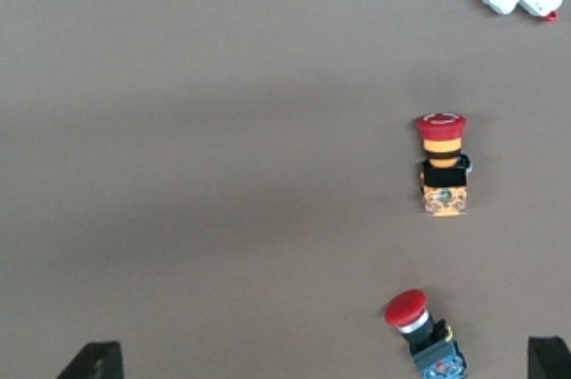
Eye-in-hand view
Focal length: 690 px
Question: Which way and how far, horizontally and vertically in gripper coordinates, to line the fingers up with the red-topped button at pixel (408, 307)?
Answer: Right by 0.044 m, then down by 0.150 m.

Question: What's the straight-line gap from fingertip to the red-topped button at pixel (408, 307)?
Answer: Roughly 0.406 m.

